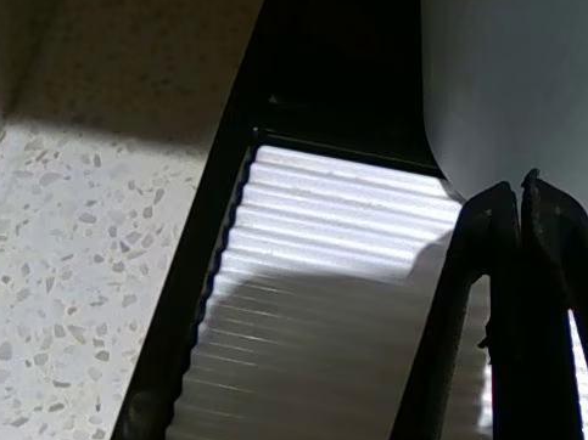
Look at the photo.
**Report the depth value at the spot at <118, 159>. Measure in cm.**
The depth is 24.2 centimeters.

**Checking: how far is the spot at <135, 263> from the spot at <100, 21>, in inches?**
3.3 inches

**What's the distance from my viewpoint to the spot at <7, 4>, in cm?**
About 24.4 centimeters from the camera.

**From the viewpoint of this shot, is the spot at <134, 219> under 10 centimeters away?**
No.

